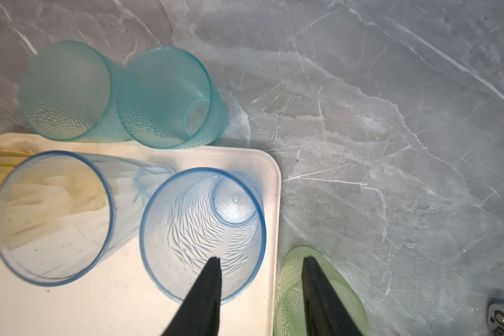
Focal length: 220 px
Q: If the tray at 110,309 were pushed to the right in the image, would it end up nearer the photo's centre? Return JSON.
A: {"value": "yes"}
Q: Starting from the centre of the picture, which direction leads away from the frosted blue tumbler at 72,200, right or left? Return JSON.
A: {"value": "right"}
